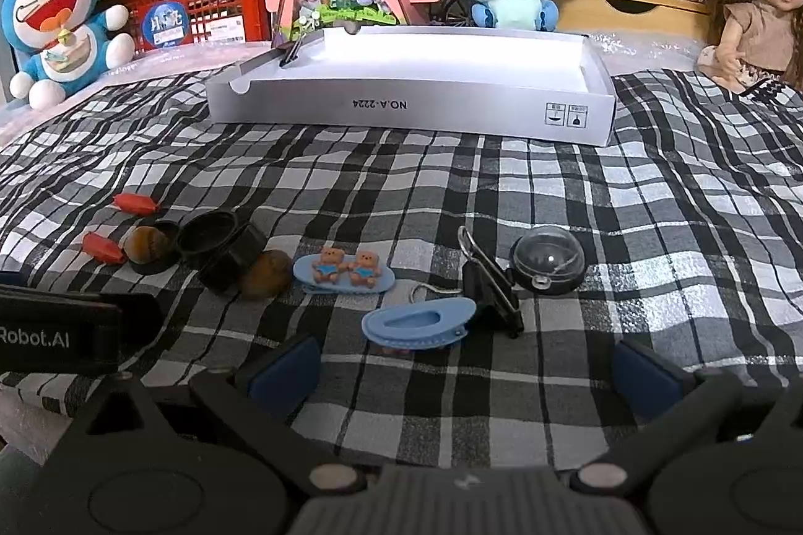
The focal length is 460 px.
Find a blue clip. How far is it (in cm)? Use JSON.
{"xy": [418, 326], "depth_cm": 15.6}
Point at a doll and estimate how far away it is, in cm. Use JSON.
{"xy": [772, 4], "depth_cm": 41.0}
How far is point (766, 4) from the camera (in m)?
0.418
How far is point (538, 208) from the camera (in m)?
0.227
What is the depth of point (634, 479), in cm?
5.5
